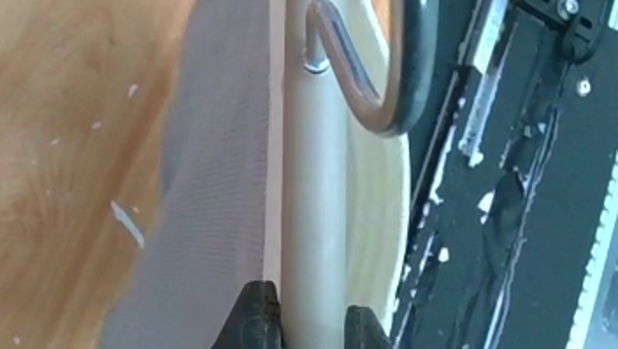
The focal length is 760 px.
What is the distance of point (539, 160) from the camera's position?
18.35 inches

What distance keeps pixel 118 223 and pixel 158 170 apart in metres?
0.033

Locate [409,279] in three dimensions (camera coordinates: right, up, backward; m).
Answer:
(0.057, -0.059, -0.422)

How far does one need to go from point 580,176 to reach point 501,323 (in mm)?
111

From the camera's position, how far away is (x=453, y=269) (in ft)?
1.422

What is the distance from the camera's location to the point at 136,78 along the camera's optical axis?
38.9 cm

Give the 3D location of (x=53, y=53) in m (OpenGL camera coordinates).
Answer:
(-0.125, 0.059, -0.377)

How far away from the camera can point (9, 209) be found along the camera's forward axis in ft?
1.171

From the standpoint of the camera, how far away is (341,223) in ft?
0.379

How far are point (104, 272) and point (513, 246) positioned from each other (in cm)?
23.6

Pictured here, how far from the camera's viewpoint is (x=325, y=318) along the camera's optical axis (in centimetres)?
11.1

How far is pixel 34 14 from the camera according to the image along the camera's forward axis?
37.7cm

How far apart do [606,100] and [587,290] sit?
125mm

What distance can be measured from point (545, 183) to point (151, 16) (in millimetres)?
251

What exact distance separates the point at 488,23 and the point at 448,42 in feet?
0.096

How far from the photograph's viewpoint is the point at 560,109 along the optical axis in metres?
0.478

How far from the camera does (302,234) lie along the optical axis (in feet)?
0.372

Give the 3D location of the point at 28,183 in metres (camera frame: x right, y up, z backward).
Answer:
(-0.133, -0.004, -0.362)
